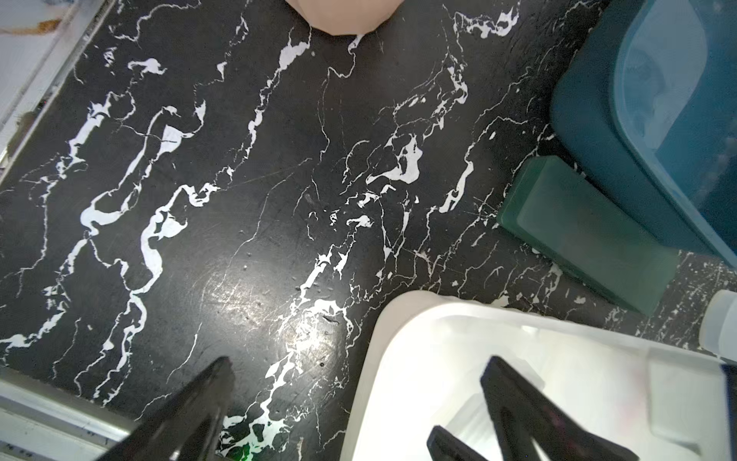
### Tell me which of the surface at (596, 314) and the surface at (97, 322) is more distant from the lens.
surface at (596, 314)

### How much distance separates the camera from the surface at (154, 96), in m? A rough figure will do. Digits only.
0.19

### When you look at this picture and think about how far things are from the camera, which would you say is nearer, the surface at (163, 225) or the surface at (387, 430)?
surface at (163, 225)

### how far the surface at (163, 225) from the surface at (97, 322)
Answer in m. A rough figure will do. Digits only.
0.08

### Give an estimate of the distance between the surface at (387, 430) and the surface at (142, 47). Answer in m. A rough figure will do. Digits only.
0.35

